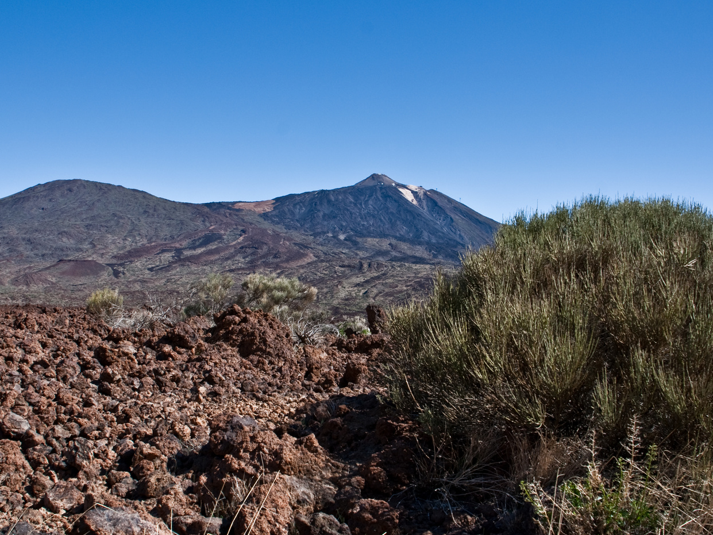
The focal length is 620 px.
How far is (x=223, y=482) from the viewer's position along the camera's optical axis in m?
3.06

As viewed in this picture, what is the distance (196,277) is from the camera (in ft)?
117

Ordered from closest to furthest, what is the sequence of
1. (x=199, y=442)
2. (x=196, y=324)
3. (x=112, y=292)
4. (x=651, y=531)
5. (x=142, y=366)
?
1. (x=651, y=531)
2. (x=199, y=442)
3. (x=142, y=366)
4. (x=196, y=324)
5. (x=112, y=292)

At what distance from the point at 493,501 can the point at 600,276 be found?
1.85 m

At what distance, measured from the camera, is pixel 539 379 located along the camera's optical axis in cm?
313

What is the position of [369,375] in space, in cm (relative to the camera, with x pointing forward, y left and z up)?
(508, -11, -89)

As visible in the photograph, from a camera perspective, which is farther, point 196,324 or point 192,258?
point 192,258

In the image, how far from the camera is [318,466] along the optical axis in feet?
11.0

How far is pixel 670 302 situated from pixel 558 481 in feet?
3.79

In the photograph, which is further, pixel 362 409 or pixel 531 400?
pixel 362 409

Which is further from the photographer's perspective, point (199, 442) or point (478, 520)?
point (199, 442)

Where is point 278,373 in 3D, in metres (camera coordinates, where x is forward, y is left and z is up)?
(5.07, 0.64, -0.88)

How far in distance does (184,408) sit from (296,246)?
4843cm

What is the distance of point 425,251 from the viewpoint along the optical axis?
182 ft

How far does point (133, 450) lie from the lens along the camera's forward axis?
3.54m

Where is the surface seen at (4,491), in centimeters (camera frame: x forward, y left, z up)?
(305, 176, -112)

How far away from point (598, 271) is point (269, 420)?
257cm

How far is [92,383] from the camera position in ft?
14.8

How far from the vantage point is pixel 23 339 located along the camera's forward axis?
4.97 metres

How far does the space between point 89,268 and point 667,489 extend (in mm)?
44170

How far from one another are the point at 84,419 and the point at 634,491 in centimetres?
310

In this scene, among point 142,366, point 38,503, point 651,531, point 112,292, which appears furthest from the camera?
point 112,292

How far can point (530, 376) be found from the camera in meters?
3.22
